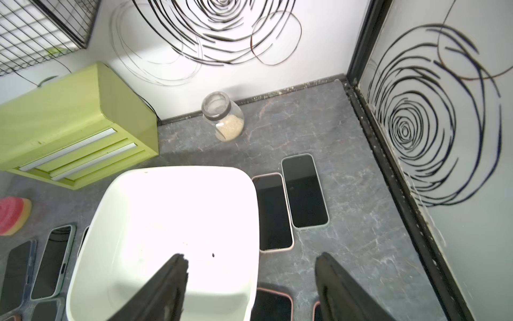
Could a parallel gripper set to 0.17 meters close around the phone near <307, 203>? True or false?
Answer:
true
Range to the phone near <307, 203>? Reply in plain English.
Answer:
The depth of the phone near <307, 203> is 0.375 meters.
